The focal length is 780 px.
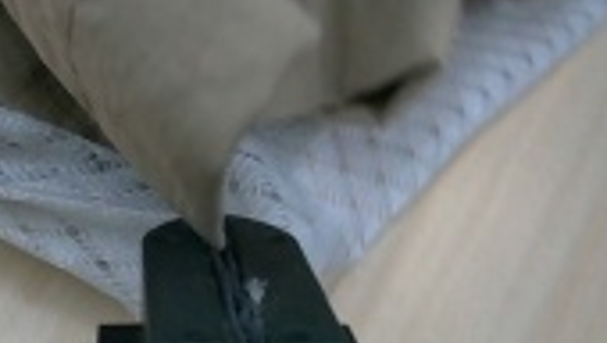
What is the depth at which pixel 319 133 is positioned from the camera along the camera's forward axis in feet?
0.439

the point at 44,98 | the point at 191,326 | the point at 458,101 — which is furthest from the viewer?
the point at 458,101

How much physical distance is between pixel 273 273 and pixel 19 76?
0.047m

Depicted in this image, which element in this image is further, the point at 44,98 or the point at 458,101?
the point at 458,101

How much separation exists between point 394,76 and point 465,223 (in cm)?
3.0

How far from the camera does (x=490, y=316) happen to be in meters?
0.138

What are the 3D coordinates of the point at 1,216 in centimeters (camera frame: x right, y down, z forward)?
(-4.3, 0.6, 10.4)

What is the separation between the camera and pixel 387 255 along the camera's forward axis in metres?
0.136

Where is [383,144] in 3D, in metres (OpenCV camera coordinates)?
(0.013, -0.004, 0.137)

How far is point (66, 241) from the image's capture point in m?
0.105

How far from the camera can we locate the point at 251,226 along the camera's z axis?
0.329ft

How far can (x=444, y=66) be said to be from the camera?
0.151m

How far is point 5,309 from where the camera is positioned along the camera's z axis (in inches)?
4.68

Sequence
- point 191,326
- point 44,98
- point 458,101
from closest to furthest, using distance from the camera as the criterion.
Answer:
1. point 191,326
2. point 44,98
3. point 458,101

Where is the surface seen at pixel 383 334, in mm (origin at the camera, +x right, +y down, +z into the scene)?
(13, 27, 132)

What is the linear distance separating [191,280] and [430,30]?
0.071m

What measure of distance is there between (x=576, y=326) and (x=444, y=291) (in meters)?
0.023

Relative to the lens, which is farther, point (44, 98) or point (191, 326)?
point (44, 98)

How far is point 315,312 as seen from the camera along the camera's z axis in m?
0.081

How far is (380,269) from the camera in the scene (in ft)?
0.444

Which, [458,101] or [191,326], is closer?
[191,326]

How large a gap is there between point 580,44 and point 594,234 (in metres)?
0.043
